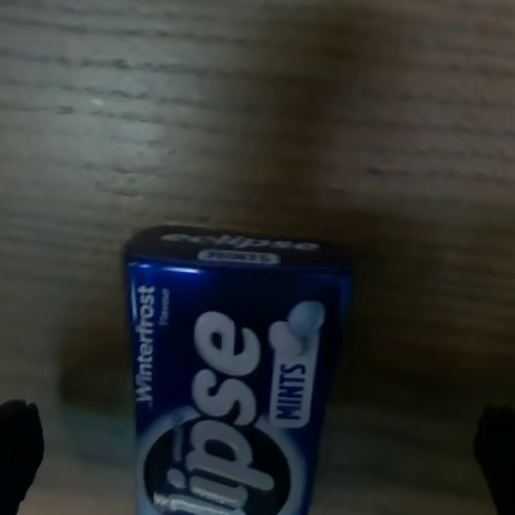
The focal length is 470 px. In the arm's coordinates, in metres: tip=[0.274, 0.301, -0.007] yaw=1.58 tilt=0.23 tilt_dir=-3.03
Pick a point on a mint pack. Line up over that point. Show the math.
Mint pack: pixel (236, 386)
Spot straight below the gripper: (265, 405)
Error right in the image ≈ -0.005 m
Error up in the image ≈ 0.014 m
Image right, in the arm's axes = (cos(yaw), sin(yaw)) = (cos(1.58), sin(1.58)) = (-0.009, 1.000)
Image up, in the arm's axes = (-sin(yaw), cos(yaw)) = (-1.000, -0.009)
Move = error right · image right + error up · image up = -0.005 · (-0.009, 1.000) + 0.014 · (-1.000, -0.009) = (-0.014, -0.005) m
Target = tip + move = (0.274, 0.301) + (-0.014, -0.005) = (0.260, 0.296) m
Length of the move = √((-0.014)² + (-0.005)²) = 0.015 m
Lined up already (within 0.02 m)? 0.015 < 0.02, so yes
